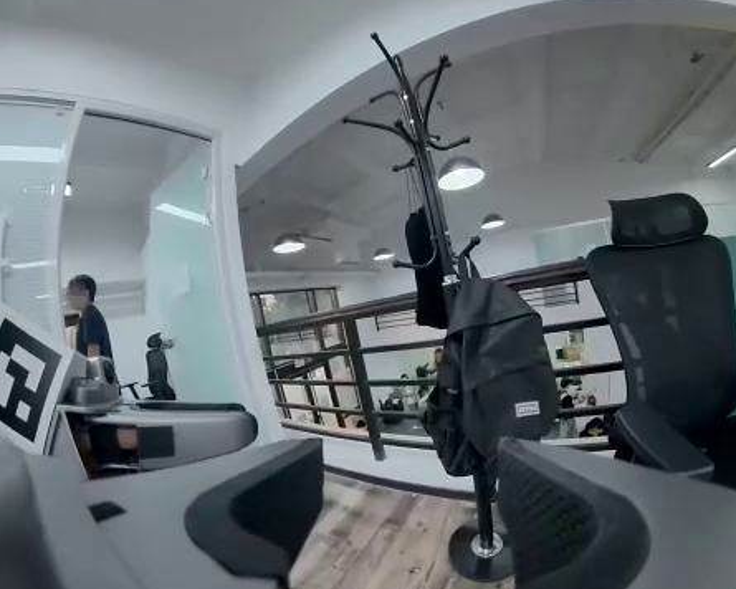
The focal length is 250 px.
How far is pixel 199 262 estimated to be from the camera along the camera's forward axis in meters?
1.54

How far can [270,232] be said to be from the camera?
15.455 ft

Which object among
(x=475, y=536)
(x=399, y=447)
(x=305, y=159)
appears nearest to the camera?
(x=475, y=536)

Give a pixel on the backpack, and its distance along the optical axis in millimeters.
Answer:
(495, 371), 440 millimeters

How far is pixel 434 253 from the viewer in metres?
0.63

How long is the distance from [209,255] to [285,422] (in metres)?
1.29

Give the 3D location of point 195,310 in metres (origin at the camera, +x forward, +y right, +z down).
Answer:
(1.558, -1.165, 0.085)

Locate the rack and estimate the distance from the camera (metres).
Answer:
[420,133], 0.618 metres

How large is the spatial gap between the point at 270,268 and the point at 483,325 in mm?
4941

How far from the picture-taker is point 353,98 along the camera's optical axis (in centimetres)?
124.6

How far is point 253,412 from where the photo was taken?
144.8 centimetres

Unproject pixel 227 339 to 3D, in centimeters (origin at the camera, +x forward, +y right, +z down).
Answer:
(147.5, -88.4, 26.7)

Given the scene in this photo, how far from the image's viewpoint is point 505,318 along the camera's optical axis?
1.474 feet

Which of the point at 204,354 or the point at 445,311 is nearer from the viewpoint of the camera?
the point at 445,311

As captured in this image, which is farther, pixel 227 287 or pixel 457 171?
pixel 457 171

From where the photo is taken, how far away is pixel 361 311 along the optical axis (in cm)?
120.2

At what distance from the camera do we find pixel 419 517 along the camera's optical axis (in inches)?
32.73

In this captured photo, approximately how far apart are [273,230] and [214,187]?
333.0 cm

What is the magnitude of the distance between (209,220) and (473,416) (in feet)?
5.99
